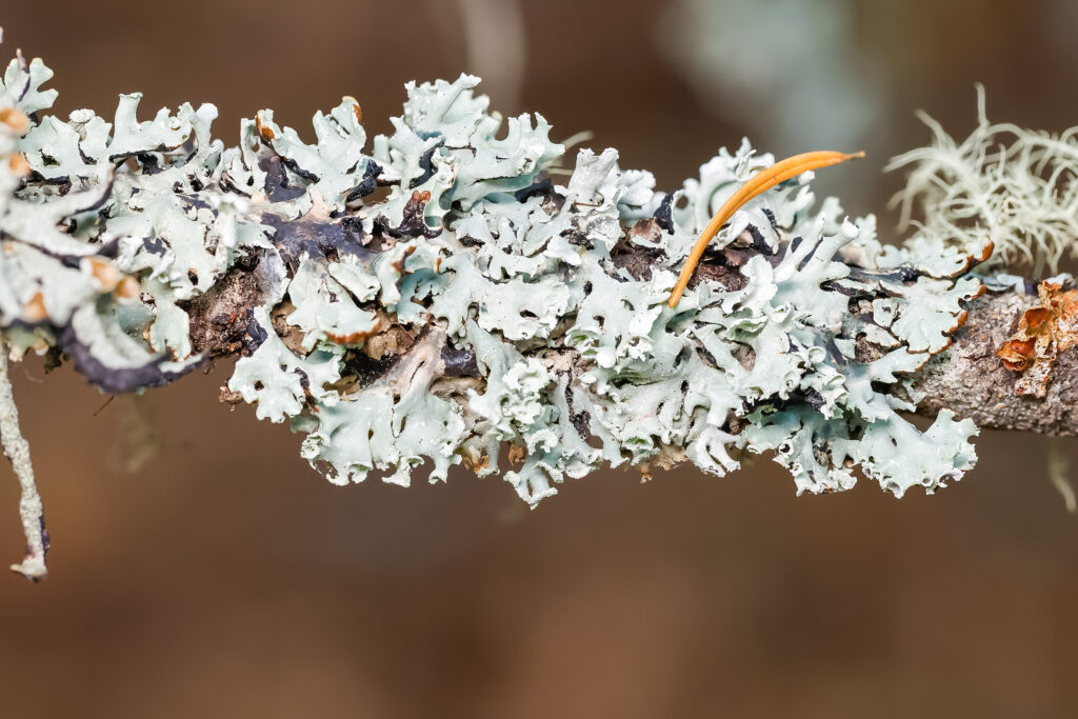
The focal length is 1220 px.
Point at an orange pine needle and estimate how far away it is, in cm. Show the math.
Location: (747, 195)
Opposite edges: (670, 299), (863, 152)
Apparent span = √((863 - 670)² + (299 - 152)²) = 243 px
Real span ≈ 1.8 cm
Distance from the camera = focal length × real span / apparent span = 1220 × 1.8 / 243 = 9.0 cm
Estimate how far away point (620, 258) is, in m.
0.09
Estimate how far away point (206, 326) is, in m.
0.08
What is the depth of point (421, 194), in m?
0.09
